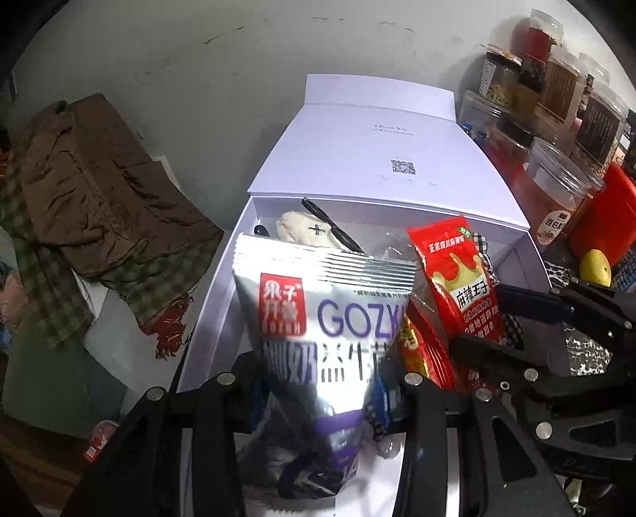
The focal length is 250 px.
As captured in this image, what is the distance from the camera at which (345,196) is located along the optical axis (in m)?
0.154

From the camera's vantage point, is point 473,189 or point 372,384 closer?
point 372,384

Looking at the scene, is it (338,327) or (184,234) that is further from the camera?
(184,234)

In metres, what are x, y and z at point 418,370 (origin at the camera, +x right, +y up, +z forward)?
(0.045, -0.044, 0.094)

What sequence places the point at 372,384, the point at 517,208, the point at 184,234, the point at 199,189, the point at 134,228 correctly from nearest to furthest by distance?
the point at 372,384
the point at 517,208
the point at 134,228
the point at 184,234
the point at 199,189

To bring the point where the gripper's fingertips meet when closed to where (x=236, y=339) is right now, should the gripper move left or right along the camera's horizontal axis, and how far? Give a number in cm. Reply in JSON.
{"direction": "left", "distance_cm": 5.2}

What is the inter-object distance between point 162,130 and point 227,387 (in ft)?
2.123

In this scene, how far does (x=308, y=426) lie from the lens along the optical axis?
0.075 meters

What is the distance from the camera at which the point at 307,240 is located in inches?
5.11

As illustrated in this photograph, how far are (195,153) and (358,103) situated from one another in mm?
424

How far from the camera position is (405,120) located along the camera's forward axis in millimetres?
244

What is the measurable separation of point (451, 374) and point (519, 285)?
11.6 cm

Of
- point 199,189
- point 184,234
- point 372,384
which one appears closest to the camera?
point 372,384

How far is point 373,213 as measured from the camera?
15.9 centimetres

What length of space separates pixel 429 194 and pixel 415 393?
137mm

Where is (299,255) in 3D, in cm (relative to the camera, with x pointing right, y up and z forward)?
(-0.6, 0.5, 8.8)

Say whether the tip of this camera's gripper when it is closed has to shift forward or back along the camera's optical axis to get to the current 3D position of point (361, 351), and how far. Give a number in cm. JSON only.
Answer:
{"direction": "back", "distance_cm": 4.9}

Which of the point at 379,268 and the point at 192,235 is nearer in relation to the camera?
the point at 379,268

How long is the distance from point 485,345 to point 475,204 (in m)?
0.113

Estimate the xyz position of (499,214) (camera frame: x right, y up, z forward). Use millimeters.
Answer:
(141, 42, 146)

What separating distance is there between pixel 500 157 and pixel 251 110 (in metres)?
0.430

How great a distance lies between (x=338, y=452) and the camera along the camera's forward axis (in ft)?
0.224

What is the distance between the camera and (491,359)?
84mm

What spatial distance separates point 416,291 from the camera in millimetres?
118

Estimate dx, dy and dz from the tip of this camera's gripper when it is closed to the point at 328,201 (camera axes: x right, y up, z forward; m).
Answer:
(0.008, 0.079, 0.025)

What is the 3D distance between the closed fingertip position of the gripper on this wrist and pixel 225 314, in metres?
0.054

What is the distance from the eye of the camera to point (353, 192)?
6.13 inches
